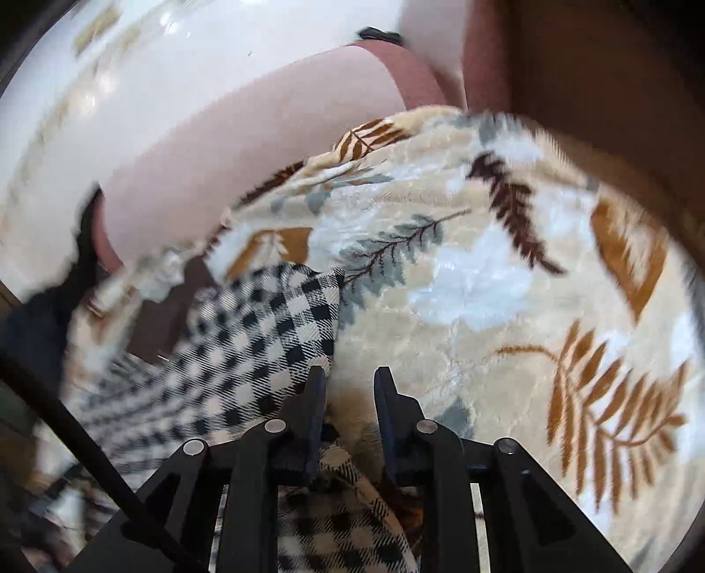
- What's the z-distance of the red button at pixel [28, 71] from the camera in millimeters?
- not in view
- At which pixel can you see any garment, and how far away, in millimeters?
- [247, 344], 205 millimetres
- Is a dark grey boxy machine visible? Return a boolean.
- false
